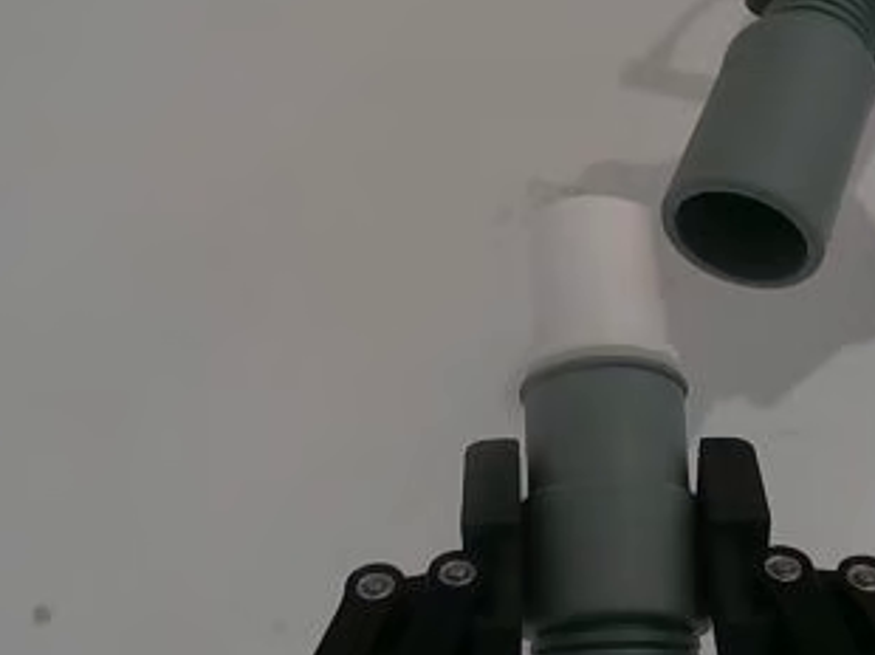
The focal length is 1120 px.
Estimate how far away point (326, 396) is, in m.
0.318
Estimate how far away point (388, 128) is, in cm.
37.0
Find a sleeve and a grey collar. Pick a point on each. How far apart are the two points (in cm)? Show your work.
Sleeve: pixel (752, 179), depth ≈ 17.4 cm
Grey collar: pixel (602, 484), depth ≈ 15.7 cm
Offset in the image plane ≈ 5.1 cm
Depth offset = 17.4 - 15.7 = 1.7 cm
Total distance = √(offset in the image plane² + depth offset²) = √(5.1² + 1.7²) = 5.4 cm
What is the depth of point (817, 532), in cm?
27.9
